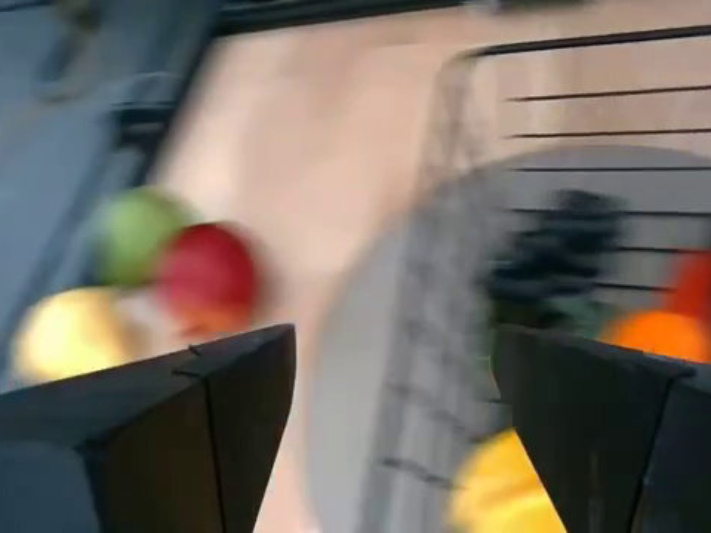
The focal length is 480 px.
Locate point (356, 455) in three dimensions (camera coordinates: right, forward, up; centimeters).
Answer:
(0.0, 33.4, -13.2)

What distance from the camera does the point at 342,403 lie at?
1.180 ft

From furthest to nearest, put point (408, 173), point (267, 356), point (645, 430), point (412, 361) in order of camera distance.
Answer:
1. point (408, 173)
2. point (412, 361)
3. point (267, 356)
4. point (645, 430)

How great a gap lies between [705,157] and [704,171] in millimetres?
14

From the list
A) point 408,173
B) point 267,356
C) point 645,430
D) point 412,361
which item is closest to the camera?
point 645,430

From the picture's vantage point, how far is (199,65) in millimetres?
677

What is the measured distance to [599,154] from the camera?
1.348 feet

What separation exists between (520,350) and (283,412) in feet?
0.159

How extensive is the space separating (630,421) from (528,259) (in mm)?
255

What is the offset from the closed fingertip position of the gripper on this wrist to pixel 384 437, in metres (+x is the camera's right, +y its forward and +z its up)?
(0.011, 0.226, -0.100)

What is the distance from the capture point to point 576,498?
76 millimetres

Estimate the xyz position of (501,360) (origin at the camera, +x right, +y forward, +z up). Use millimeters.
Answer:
(30, 100, -20)

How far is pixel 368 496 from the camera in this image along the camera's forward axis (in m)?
0.316

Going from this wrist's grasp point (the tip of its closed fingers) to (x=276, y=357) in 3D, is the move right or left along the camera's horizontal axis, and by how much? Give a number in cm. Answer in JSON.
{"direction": "left", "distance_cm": 2.5}

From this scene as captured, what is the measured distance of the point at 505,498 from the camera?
0.773 feet

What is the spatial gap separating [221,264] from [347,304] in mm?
111

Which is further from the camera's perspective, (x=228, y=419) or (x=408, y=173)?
(x=408, y=173)

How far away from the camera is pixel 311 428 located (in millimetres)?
356

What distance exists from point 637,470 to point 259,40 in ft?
2.455

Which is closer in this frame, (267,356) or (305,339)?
(267,356)

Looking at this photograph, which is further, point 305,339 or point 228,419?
point 305,339

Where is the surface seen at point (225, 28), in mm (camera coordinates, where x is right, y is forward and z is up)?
(-195, 721, 358)

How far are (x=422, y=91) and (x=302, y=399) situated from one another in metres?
0.363

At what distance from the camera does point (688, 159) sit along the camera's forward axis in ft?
1.269

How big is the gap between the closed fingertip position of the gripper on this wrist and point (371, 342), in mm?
275

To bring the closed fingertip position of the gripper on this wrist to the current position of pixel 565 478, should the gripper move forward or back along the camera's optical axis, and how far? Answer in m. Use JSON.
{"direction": "back", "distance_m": 0.031}

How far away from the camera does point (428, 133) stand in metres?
0.497
